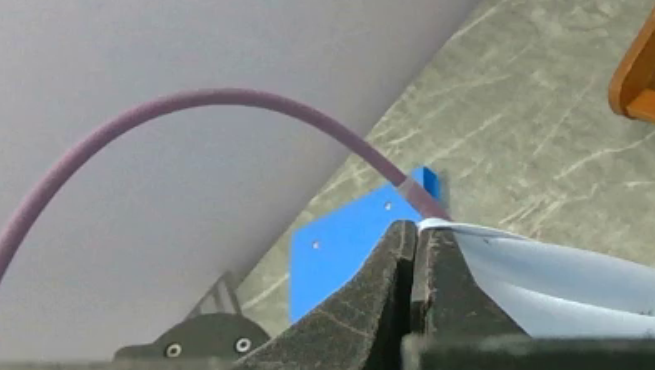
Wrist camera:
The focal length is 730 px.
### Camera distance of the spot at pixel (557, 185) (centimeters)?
~51.5 centimeters

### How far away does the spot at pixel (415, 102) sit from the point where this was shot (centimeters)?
~68.6 centimeters

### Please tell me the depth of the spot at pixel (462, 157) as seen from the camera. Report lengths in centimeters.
~60.3 centimeters

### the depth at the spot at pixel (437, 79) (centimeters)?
~67.8 centimeters

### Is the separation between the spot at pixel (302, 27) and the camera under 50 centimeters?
no

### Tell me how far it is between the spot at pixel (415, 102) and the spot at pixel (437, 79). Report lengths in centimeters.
~3.0 centimeters

